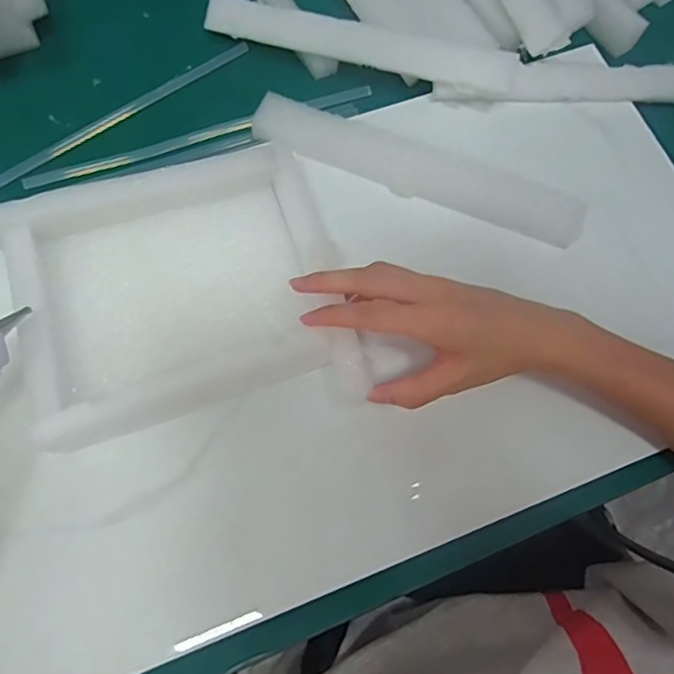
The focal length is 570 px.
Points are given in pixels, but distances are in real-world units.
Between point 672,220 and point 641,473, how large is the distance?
0.178 metres

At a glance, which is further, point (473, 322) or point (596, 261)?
point (596, 261)

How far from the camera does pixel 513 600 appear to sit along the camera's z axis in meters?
0.384

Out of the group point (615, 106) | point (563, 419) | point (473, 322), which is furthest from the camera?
point (615, 106)

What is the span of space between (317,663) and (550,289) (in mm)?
326

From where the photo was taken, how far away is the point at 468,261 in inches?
16.38

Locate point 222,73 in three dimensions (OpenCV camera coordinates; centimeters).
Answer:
(-9.1, -21.0, 43.9)

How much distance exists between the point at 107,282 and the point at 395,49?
0.890 ft

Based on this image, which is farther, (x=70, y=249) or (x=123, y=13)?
(x=123, y=13)

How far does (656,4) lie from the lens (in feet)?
1.534

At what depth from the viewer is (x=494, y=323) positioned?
0.318 meters

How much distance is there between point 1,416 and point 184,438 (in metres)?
0.112

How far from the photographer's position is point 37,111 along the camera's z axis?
42.5 centimetres

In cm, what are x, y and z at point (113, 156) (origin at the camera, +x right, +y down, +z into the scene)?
(-17.3, -14.0, 43.0)

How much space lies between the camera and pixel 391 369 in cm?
37.4

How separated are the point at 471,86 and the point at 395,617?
0.382 metres

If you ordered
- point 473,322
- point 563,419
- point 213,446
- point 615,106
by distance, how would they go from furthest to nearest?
point 615,106 > point 563,419 > point 213,446 > point 473,322

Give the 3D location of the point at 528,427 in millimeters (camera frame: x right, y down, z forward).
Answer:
(125, 58, 380)

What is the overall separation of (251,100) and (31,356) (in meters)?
0.257

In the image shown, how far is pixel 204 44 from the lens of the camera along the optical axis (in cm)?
44.1

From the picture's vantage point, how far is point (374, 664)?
0.392 m

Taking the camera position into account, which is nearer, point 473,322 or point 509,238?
point 473,322

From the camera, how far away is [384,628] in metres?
0.417
